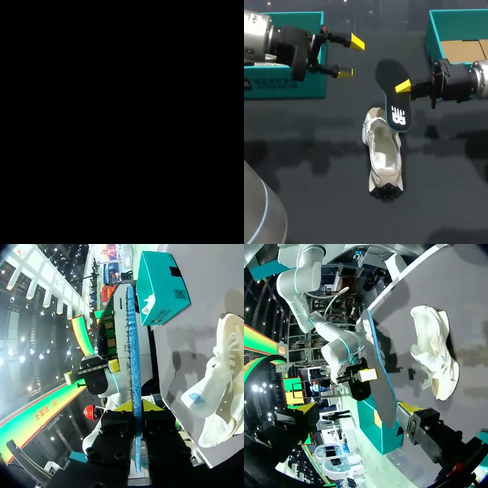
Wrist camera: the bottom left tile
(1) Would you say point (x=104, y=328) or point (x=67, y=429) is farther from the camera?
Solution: Point (x=67, y=429)
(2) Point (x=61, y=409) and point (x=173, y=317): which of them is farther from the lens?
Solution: Point (x=61, y=409)
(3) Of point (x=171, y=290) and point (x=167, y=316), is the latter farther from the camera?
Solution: Yep
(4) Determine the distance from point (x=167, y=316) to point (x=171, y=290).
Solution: 0.18 m
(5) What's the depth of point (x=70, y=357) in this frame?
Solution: 6.19 m
